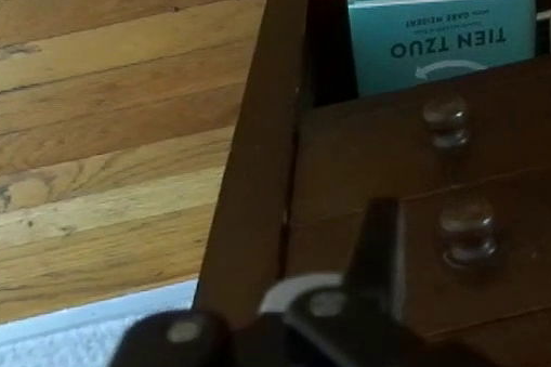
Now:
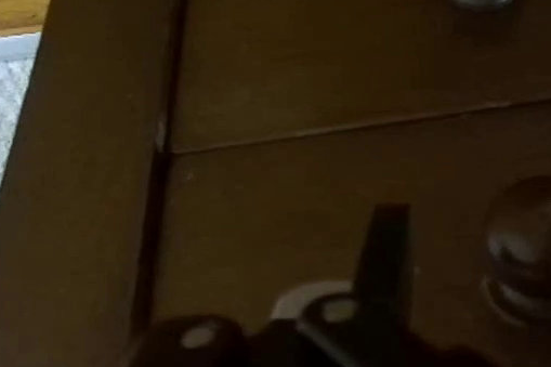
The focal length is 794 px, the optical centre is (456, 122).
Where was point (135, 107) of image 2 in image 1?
[271, 206]
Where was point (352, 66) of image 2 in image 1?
[382, 180]
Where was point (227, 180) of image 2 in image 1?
[319, 232]
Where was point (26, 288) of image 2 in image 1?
[222, 280]
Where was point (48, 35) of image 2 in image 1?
[224, 184]
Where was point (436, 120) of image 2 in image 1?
[426, 196]
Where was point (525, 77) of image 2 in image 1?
[473, 174]
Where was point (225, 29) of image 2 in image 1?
[316, 173]
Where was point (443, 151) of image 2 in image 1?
[428, 208]
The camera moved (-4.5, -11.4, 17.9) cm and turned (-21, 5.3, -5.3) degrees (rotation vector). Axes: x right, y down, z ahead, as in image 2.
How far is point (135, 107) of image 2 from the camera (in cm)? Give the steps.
Match in image 1: (271, 206)
Lens distortion: small
Without the rotation = (271, 206) rotated by (21, -5.3, 5.3) degrees = (190, -114)
Disparity in y = -114 - 107 = -221 px
Pixels from centre = -114 - 122 = -236 px
Depth = (focal length * move down - pixels from centre * move ahead) / disparity = (794 * (-11.4) - (-236) * 17.9) / (-221) = (-9051.6 - (-4224.4)) / (-221) = -4827.2 / (-221) = 21.8 cm
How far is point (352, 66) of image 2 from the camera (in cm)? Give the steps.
Match in image 1: (382, 180)
Lens distortion: small
Without the rotation = (382, 180) rotated by (21, -5.3, 5.3) degrees = (310, -130)
Disparity in y = -130 - 66 = -196 px
Pixels from centre = -130 - 122 = -252 px
Depth = (focal length * move down - pixels from centre * move ahead) / disparity = (794 * (-11.4) - (-252) * 17.9) / (-196) = (-9051.6 - (-4510.8)) / (-196) = -4540.8 / (-196) = 23.2 cm
